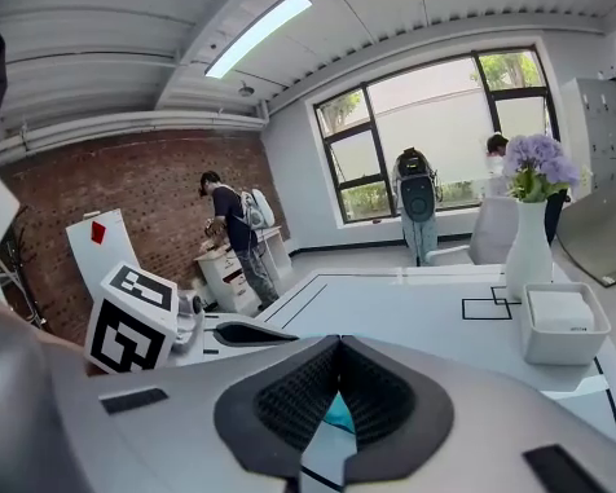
<question>Measure pixel [184, 229] to pixel [365, 188], straight line.
1: 5.06 meters
2: 2.82 meters</question>
<answer>2</answer>
<question>Guess how far pixel [303, 97] is from the lens.
1: 2.84 meters
2: 1.34 meters</question>
<answer>1</answer>
<question>Work out whether pixel [476, 117] or pixel [365, 188] is the more distant one.
1: pixel [476, 117]
2: pixel [365, 188]</question>
<answer>2</answer>
<question>What's the distance to pixel [466, 357] from the camera position?
1: 0.23 meters
2: 0.03 meters
3: 0.06 meters
4: 0.12 meters</question>
<answer>1</answer>
<question>how far between pixel [303, 97] and pixel [400, 64]
1: 1.14 meters
2: 1.61 meters
3: 0.81 meters
4: 0.58 meters</question>
<answer>2</answer>
<question>In this picture, how far from the camera is pixel [184, 229]?
1: 1.62 meters
2: 2.56 meters</question>
<answer>2</answer>
